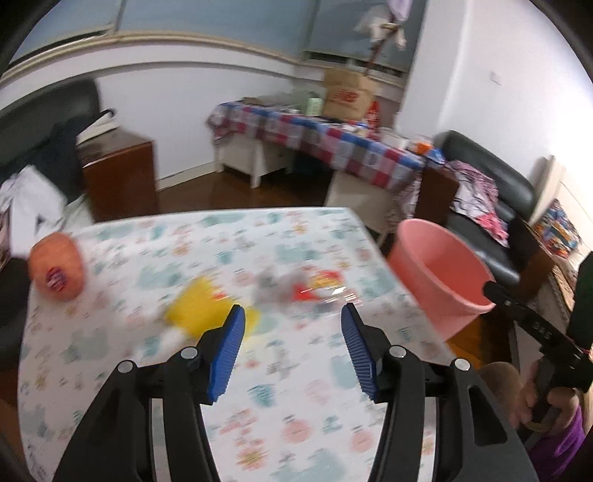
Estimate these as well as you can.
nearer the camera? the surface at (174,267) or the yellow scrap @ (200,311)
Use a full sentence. Of the surface at (174,267) and the yellow scrap @ (200,311), the lower depth value goes to the yellow scrap @ (200,311).
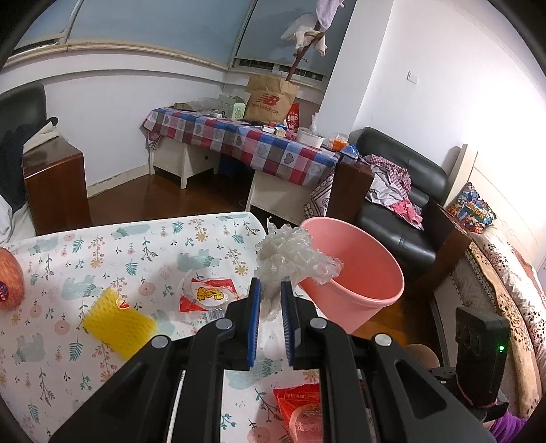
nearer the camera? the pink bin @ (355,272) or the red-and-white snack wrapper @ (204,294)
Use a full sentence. Of the pink bin @ (355,272) and the red-and-white snack wrapper @ (204,294), the lower depth value goes to the red-and-white snack wrapper.
